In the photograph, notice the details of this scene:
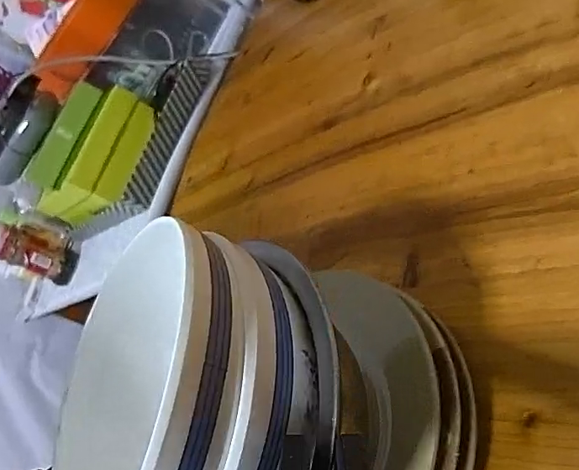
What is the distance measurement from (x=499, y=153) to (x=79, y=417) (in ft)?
0.70

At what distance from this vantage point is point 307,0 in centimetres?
53.3

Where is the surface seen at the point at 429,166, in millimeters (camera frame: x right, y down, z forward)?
(72, -37, 261)

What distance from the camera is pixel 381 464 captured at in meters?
0.16

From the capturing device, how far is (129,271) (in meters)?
0.17

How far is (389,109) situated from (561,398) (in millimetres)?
211

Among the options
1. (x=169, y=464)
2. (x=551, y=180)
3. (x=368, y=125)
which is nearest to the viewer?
(x=169, y=464)

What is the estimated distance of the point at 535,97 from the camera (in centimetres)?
22.4

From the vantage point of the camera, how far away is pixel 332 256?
29.1 centimetres

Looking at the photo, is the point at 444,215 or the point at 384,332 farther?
the point at 444,215

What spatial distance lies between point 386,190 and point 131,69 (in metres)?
0.55

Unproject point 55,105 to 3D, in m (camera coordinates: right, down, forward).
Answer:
(-0.334, -0.196, 0.676)

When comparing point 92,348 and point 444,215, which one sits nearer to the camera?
point 92,348

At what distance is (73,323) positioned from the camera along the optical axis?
1.19 metres

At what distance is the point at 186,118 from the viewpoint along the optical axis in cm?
66.2

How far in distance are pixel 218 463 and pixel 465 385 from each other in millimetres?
101

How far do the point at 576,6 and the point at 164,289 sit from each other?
248mm

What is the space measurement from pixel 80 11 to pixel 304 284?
0.65 metres

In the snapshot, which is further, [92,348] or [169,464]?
[92,348]

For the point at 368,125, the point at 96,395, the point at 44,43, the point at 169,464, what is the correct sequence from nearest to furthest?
the point at 169,464
the point at 96,395
the point at 368,125
the point at 44,43

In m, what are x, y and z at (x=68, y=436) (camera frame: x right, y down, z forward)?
(-0.085, 0.073, 0.172)

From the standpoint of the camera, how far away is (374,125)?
0.32 m

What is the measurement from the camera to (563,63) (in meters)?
0.22
